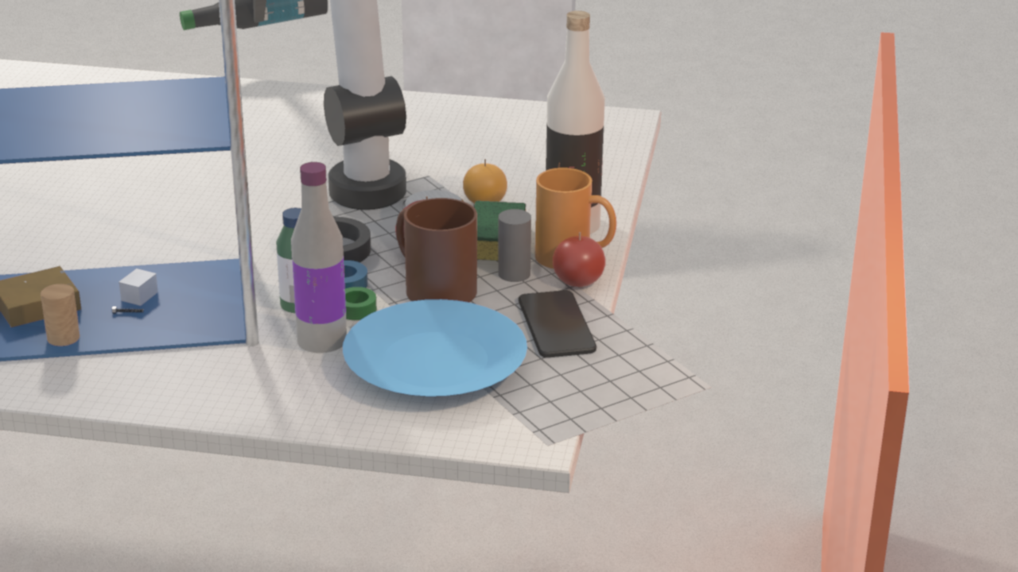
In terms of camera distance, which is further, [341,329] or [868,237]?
[868,237]

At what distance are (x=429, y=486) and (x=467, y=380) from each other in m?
1.120

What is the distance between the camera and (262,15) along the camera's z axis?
2741 millimetres

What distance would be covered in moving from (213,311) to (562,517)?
1059mm

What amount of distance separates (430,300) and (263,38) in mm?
2995

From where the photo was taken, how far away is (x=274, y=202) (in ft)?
7.943

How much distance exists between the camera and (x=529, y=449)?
1.906 metres

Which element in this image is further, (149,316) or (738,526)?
(738,526)

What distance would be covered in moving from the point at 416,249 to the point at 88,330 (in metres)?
0.408

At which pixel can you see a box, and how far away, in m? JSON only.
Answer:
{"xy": [27, 295], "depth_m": 2.127}

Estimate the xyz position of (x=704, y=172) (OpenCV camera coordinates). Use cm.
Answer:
(47.5, -27.6, 423.5)

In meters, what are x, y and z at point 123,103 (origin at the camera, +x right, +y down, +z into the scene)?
(-0.458, -0.217, 2.068)

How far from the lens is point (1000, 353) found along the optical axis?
11.527ft

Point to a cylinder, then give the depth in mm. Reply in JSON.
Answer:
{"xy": [60, 314], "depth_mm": 2054}

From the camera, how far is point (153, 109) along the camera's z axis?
2.055 m

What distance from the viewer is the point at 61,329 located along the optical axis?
2064mm

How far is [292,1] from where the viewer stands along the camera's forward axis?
9.066 ft

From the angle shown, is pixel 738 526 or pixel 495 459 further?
pixel 738 526

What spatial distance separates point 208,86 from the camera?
2.116 meters
